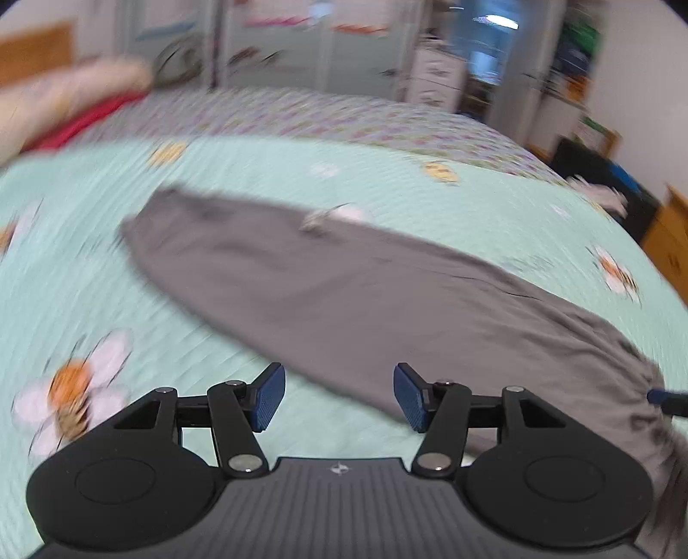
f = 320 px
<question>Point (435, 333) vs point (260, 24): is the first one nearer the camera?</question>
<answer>yes</answer>
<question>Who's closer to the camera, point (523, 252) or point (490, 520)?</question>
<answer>point (490, 520)</answer>
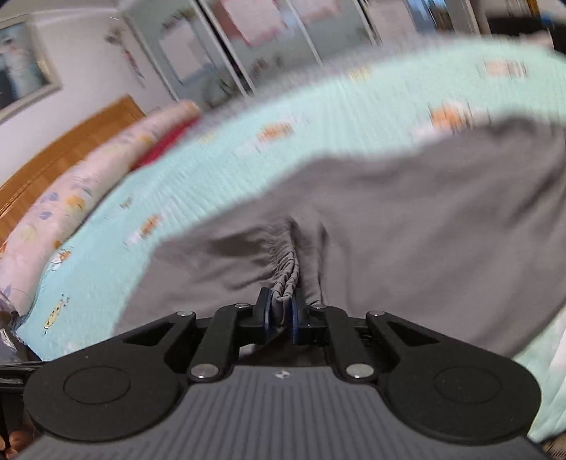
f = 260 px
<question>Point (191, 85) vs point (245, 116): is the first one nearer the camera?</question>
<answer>no</answer>
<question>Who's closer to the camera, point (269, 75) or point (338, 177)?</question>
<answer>point (338, 177)</answer>
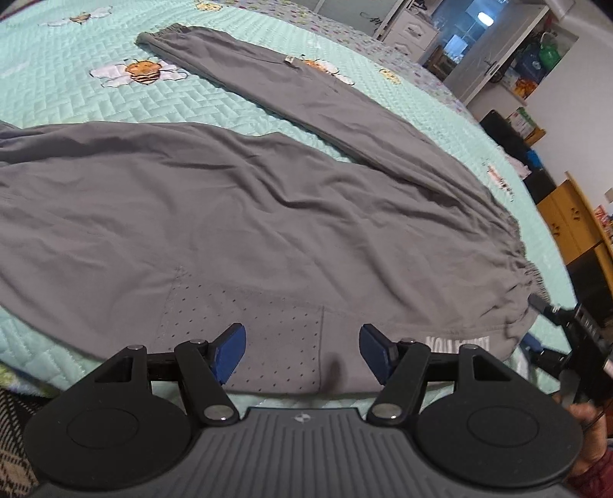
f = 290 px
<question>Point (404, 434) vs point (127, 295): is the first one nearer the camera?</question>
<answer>yes</answer>
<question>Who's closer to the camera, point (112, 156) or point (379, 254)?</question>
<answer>point (112, 156)</answer>
